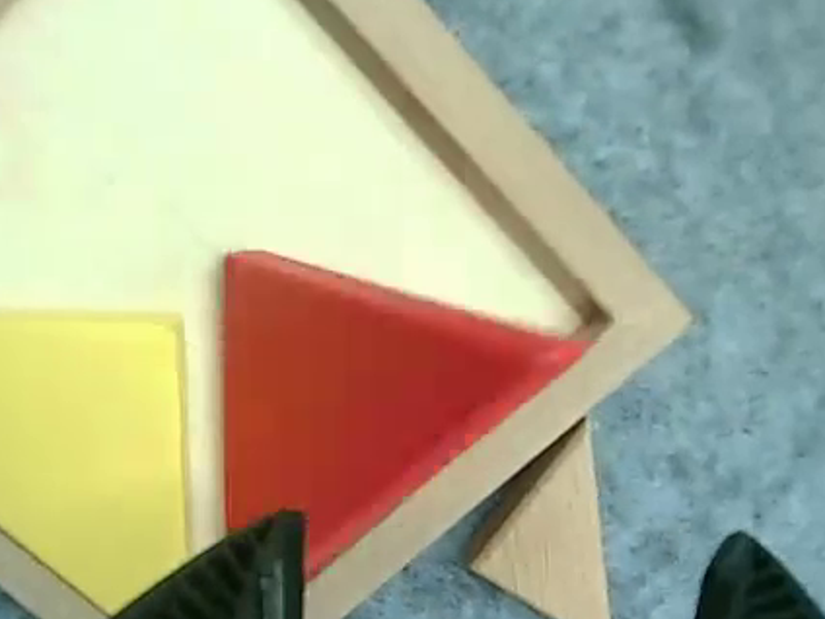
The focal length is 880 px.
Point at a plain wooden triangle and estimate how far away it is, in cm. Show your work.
Position in the image: (553, 538)
Edge pixels: (470, 549), (599, 536)
Apparent span = √((599 − 470)² + (549 − 536)²) = 130 px
Physical span ≈ 2.3 cm
Depth = focal length × physical span ÷ apparent span = 880 × 2.3 ÷ 130 = 15.6 cm
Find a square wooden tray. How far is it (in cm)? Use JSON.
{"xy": [477, 119], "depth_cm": 13.5}
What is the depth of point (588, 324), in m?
0.15
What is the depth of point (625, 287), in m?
0.14
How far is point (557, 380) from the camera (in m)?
0.15
